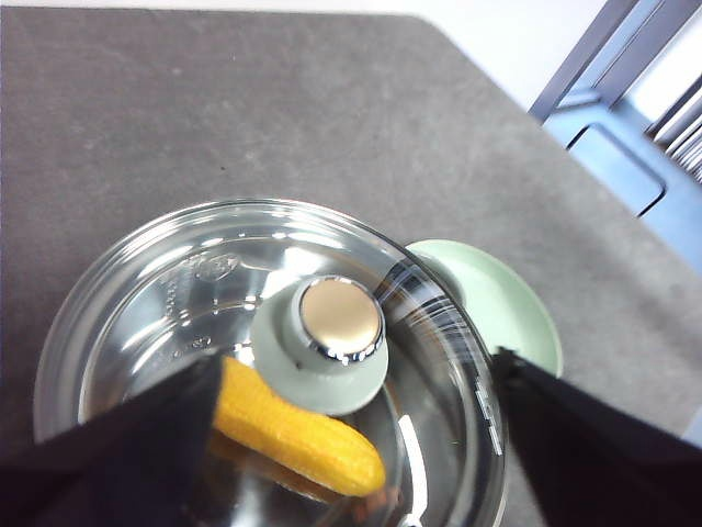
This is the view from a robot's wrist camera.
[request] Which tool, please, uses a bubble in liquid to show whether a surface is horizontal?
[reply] A spirit level
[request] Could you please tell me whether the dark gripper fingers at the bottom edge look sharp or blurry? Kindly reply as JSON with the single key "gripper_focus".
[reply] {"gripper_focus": "blurry"}
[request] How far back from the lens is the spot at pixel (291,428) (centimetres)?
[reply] Approximately 28.3 centimeters.
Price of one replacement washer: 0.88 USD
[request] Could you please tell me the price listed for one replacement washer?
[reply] One replacement washer is listed at 0.88 USD.
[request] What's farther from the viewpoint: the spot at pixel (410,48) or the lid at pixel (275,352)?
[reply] The spot at pixel (410,48), I'd say.
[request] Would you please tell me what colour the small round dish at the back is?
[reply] The small round dish is pale green.
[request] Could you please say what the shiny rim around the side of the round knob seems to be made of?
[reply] The shiny rim around the knob seems to be made of metal, or a metal-look finish.
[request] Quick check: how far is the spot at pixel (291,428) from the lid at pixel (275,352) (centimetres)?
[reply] It's about 8.4 centimeters.
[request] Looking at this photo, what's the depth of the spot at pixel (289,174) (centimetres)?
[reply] I'd estimate 53.9 centimeters.
